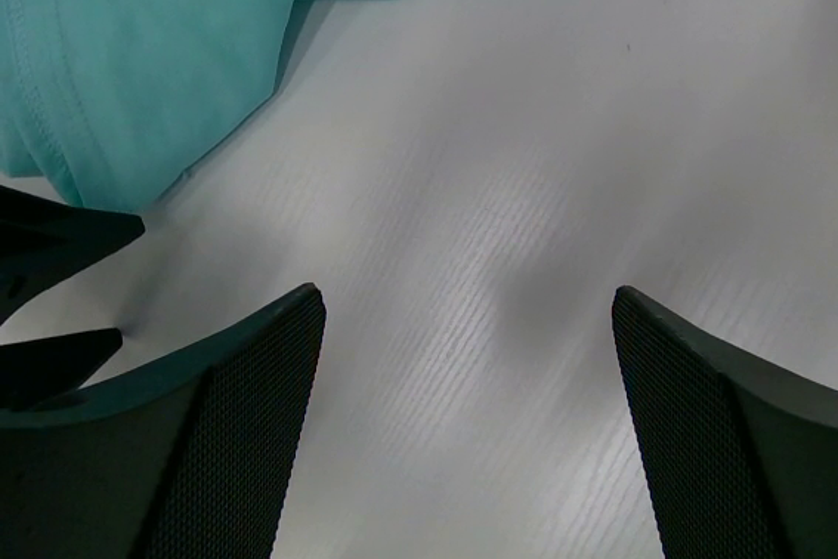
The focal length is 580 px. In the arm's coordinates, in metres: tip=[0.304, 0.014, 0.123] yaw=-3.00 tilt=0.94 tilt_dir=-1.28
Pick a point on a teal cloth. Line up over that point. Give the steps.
Teal cloth: pixel (150, 24)
Spot straight below the gripper: (519, 283)
Gap right in the picture ~ -0.156 m
Gap up in the picture ~ 0.112 m
Picture right, in the arm's axes = (cos(yaw), sin(yaw)) = (cos(-3.00), sin(-3.00)) = (-0.990, -0.141)
Picture up, in the arm's axes = (-sin(yaw), cos(yaw)) = (0.141, -0.990)
Move = gap right * picture right + gap up * picture up = -0.156 * (-0.990, -0.141) + 0.112 * (0.141, -0.990) = (0.170, -0.089) m
New position = tip + move = (0.304, 0.014) + (0.170, -0.089) = (0.474, -0.075) m
Length of the move = sqrt(0.170**2 + (-0.089)**2) = 0.192 m
Lined up to begin with (within 0.02 m)? 0.192 >= 0.02, so no
